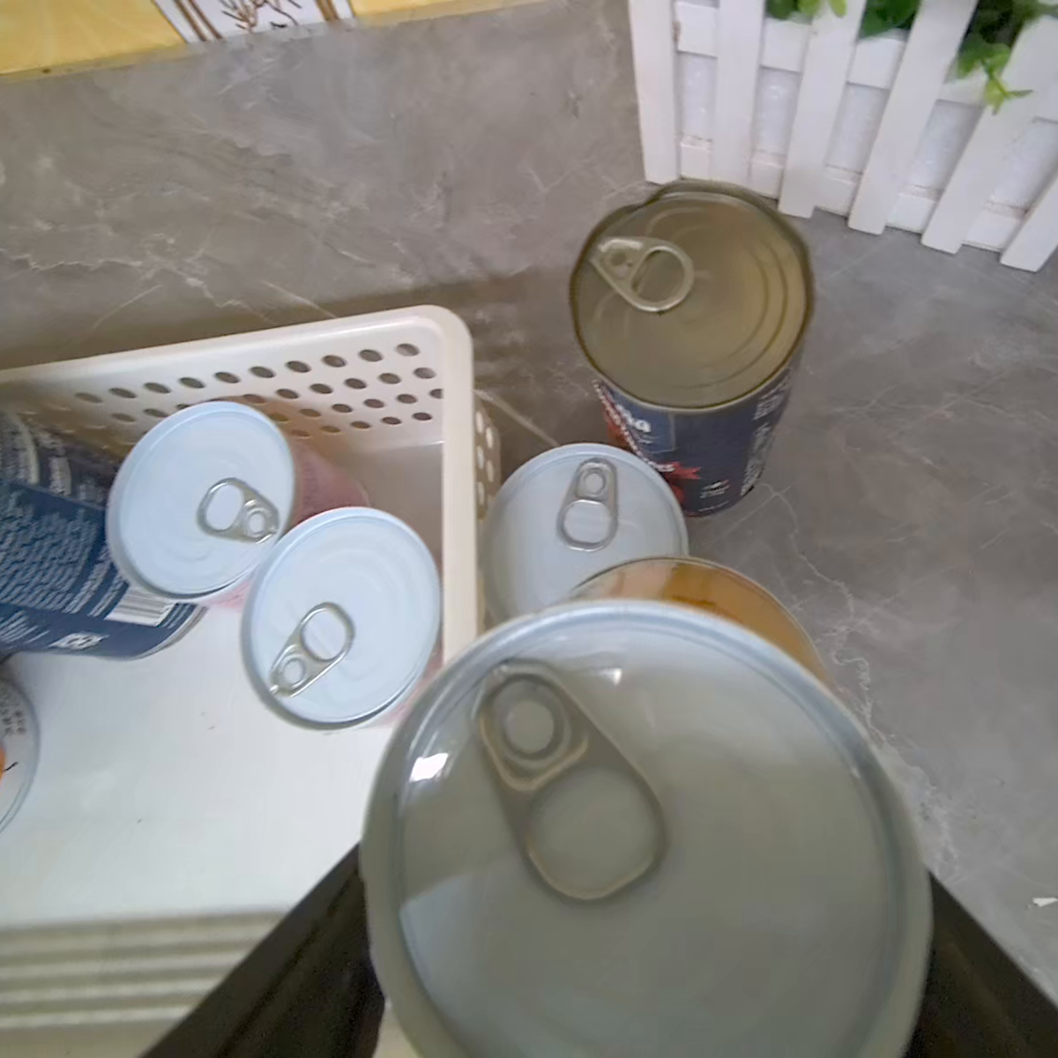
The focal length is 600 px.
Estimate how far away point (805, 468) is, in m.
0.273
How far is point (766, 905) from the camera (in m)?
0.077
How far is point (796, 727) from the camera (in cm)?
7.6
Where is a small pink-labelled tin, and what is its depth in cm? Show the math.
Position in the image: (216, 482)
Edges: (125, 577), (290, 441)
Size in pixels = sqrt((290 - 125)^2 + (577 - 441)^2) = 214 px
Real size ≈ 7.8 cm
Distance = focal length * real size / size in pixels = 600 * 7.8 / 214 = 21.9 cm
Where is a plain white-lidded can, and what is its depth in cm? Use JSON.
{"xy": [346, 597], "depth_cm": 21.4}
